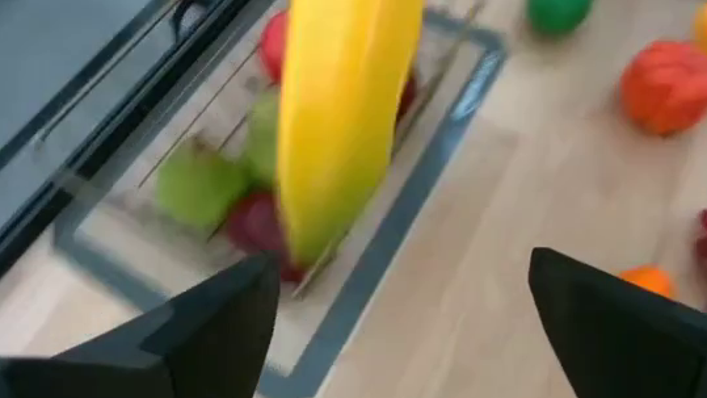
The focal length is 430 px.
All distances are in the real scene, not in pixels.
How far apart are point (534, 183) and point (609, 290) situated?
1.059 feet

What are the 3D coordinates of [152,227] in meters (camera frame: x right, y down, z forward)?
(-0.183, 0.026, 0.394)

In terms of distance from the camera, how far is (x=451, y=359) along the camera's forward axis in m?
0.325

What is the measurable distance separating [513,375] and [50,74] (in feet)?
6.359

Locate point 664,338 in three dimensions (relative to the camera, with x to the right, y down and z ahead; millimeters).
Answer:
(48, 21, 63)

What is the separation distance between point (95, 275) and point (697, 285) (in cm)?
50.6

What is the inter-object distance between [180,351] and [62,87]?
75.88 inches

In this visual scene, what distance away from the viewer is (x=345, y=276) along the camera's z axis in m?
0.359

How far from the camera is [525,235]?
35.8 cm

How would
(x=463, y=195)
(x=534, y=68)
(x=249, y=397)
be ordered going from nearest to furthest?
(x=249, y=397)
(x=463, y=195)
(x=534, y=68)

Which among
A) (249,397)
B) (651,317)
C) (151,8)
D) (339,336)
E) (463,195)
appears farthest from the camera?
(151,8)

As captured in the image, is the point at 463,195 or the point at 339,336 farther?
the point at 463,195

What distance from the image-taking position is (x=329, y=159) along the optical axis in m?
0.102

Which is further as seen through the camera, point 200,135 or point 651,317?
point 200,135

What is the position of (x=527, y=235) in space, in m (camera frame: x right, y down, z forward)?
(0.149, 0.031, 0.358)

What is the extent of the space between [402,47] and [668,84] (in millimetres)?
358

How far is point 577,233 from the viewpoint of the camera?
1.165 feet

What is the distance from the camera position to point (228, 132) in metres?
0.428

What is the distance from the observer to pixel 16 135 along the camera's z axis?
153.7 centimetres

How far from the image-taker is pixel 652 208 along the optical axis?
35.7 centimetres

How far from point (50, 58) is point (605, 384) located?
6.870 ft

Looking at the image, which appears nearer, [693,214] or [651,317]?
[651,317]

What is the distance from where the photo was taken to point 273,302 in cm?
9.9
